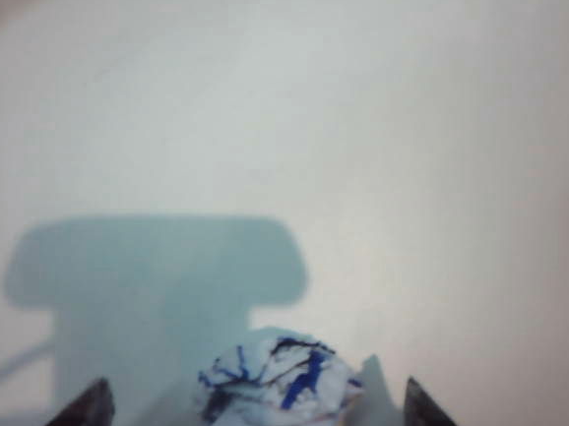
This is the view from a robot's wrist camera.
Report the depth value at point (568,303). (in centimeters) Looks like 13.1cm.
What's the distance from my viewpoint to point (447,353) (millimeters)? Roughly 129mm.
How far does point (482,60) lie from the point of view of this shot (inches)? That's 5.7in.
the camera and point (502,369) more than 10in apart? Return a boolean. false
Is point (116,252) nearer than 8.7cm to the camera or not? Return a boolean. false
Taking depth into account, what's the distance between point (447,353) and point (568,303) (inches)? Roughly 1.6in.
